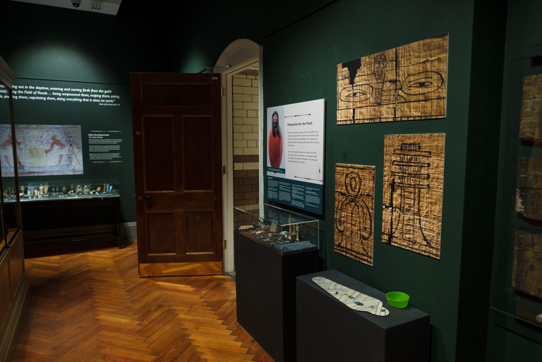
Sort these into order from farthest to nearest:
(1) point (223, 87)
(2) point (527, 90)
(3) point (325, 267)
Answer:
1. (1) point (223, 87)
2. (3) point (325, 267)
3. (2) point (527, 90)

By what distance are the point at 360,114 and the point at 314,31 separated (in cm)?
80

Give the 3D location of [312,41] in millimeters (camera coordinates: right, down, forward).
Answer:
(302, -1016, 2684)

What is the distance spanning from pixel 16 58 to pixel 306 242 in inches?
205

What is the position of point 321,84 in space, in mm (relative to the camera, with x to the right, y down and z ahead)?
(357, -687, 2618)

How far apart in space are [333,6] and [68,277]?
4.20 m

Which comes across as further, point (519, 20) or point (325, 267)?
point (325, 267)

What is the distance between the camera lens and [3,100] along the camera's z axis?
3.50 meters

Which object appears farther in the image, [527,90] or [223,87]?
[223,87]

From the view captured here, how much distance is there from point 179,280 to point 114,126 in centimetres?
294

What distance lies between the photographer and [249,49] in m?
3.65

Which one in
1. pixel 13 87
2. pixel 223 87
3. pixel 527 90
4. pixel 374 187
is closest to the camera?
pixel 527 90

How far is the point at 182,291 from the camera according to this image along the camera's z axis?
4059 mm

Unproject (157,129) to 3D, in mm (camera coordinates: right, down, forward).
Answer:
(-1329, -607, 4342)

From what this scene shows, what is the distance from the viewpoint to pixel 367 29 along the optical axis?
2.19m

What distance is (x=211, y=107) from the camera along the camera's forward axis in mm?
4335

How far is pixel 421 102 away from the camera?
186 cm

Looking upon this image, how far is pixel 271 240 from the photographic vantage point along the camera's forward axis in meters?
2.70

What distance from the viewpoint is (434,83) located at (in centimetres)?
179

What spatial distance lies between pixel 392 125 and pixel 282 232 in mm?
1116

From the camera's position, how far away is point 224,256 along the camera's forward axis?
14.9 feet

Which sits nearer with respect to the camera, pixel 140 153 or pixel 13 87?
pixel 140 153

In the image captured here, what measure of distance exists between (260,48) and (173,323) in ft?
8.57
